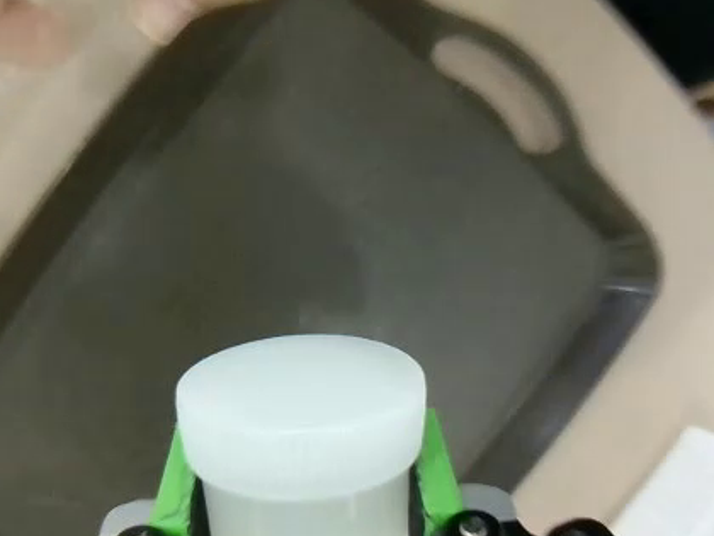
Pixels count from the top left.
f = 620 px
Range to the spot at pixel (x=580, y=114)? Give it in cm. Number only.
32.9
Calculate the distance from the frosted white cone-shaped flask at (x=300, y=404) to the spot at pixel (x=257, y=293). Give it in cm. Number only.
18.1
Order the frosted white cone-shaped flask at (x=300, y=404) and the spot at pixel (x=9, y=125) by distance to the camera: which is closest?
frosted white cone-shaped flask at (x=300, y=404)
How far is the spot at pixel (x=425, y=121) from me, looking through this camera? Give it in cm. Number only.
30.3
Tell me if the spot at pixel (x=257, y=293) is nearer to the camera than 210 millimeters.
no
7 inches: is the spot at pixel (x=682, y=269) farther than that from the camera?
yes
